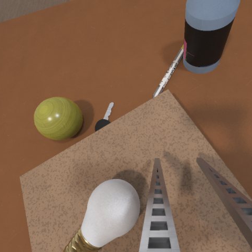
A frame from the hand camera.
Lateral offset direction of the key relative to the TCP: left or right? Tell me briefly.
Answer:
Left for the key.
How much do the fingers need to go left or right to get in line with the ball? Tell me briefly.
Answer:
From here, 14.3 cm to the left.
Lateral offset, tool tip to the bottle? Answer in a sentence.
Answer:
It's 4.1 cm to the right.
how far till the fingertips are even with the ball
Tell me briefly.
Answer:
The ball: 6.5 cm.
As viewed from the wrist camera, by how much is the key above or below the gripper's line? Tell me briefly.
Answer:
Should be 1.4 cm up.
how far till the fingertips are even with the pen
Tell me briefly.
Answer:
About 12.9 cm, forward only.
